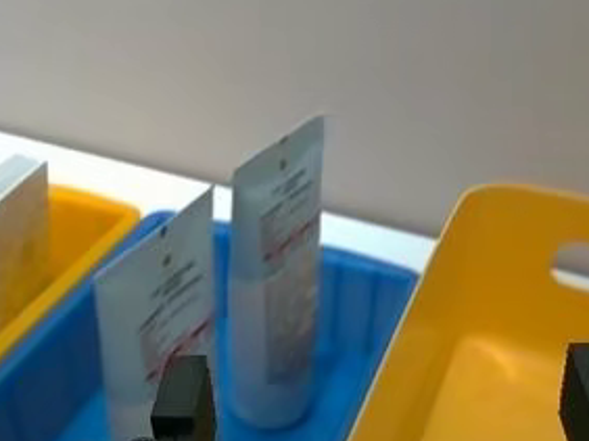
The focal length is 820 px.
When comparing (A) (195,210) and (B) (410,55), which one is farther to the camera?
(B) (410,55)

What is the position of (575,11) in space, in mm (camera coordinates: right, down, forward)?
(185, -137, 535)

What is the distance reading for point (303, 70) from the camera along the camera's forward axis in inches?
24.77

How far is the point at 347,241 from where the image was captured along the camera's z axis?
0.64 meters

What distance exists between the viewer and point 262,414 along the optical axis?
454 mm

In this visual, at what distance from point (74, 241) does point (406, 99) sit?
0.840 feet

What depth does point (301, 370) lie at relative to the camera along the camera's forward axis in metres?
0.45

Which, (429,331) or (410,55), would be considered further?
(410,55)

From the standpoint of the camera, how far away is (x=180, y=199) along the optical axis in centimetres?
68.6

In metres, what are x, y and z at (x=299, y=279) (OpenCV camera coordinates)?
(0.003, 0.030, 0.418)

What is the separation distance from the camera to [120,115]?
716mm

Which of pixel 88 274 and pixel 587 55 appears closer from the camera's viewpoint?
pixel 88 274

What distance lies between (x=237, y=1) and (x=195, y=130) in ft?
0.39

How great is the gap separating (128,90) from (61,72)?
63mm

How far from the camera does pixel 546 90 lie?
0.57 metres

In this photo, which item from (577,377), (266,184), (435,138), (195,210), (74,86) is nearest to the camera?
(577,377)

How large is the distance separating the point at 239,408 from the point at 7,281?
16.3 centimetres

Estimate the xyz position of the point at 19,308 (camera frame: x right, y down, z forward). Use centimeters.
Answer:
(-17.3, 5.6, 53.0)

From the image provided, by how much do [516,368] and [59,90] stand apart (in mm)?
454

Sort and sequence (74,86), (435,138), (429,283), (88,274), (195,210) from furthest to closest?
(74,86), (435,138), (88,274), (429,283), (195,210)

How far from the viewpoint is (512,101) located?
1.902 ft

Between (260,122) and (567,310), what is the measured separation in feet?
0.96

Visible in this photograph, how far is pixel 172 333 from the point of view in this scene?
0.33 metres
